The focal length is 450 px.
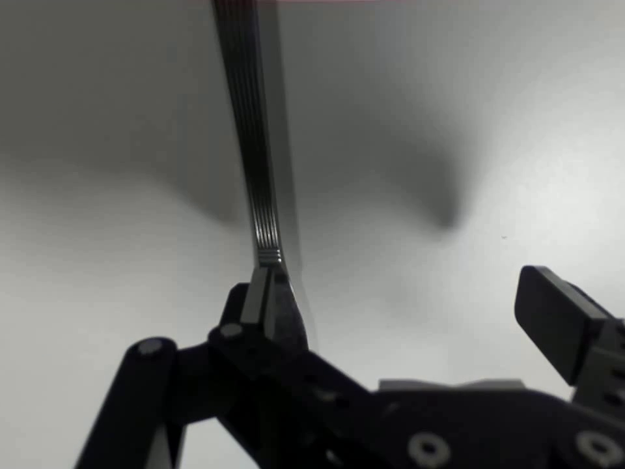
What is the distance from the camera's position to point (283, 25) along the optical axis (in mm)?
160

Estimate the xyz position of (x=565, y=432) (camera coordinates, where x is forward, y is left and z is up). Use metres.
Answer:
(0.073, -0.041, -0.032)

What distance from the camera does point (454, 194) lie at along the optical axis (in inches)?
7.21

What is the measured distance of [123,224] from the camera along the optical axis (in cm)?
19.2

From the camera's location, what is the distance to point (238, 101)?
0.167 metres

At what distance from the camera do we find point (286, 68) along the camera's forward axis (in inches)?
6.50

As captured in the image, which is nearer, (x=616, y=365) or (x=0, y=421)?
(x=616, y=365)

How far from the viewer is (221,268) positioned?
19.9 cm

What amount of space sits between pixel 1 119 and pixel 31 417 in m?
0.161

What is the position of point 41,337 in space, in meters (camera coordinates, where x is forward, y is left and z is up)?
(0.218, 0.134, -0.051)

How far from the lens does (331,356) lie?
0.217 metres

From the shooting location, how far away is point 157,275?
0.662 feet

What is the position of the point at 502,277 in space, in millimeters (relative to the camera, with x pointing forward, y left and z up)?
(198, -84, -19)

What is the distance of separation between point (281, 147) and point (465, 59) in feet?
0.247

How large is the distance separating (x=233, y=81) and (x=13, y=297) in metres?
0.148

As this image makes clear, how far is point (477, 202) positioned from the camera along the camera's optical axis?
18.4cm

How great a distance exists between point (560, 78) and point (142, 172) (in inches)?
6.50

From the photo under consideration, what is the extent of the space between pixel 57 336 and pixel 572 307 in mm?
220

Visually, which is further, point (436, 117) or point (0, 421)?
point (0, 421)

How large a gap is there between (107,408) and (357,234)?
0.125m

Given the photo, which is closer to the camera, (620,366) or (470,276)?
(620,366)

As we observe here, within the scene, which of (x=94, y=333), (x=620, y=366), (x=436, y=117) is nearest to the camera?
(x=620, y=366)

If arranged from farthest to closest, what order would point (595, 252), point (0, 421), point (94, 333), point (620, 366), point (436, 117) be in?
1. point (0, 421)
2. point (94, 333)
3. point (595, 252)
4. point (436, 117)
5. point (620, 366)
